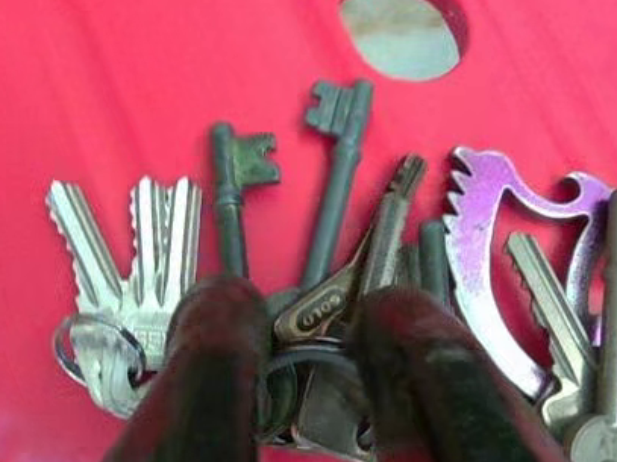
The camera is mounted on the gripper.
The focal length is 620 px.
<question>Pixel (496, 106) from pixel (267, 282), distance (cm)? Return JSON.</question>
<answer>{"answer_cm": 7.1}</answer>
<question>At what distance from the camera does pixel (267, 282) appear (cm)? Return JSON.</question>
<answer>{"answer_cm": 12.8}</answer>
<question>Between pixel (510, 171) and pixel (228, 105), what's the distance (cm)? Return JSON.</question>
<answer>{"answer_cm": 6.5}</answer>
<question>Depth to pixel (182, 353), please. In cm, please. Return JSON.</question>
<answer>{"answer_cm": 7.3}</answer>
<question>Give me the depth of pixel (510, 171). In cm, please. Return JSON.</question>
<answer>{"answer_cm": 13.8}</answer>
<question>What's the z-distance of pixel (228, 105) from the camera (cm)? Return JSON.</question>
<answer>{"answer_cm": 14.0}</answer>
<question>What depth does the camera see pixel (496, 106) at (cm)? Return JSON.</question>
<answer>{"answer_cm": 15.0}</answer>
